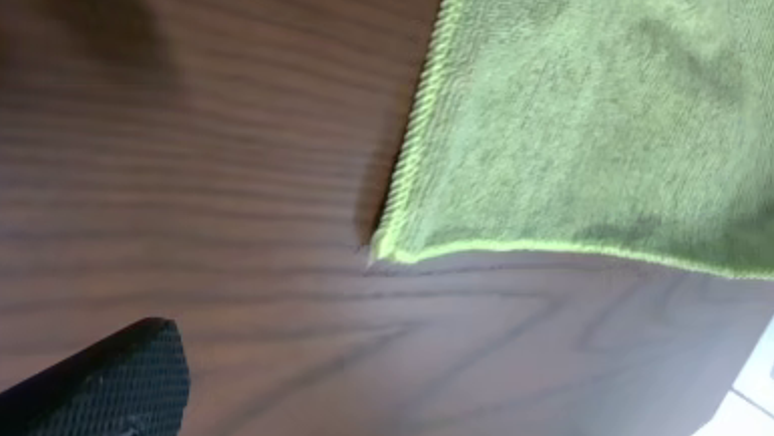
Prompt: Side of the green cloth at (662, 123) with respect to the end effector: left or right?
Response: right

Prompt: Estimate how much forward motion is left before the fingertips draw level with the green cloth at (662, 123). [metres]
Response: Roughly 0.162 m ahead of the tips.

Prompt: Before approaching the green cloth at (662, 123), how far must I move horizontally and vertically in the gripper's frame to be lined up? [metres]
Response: Move 0.074 m right and 0.041 m down.

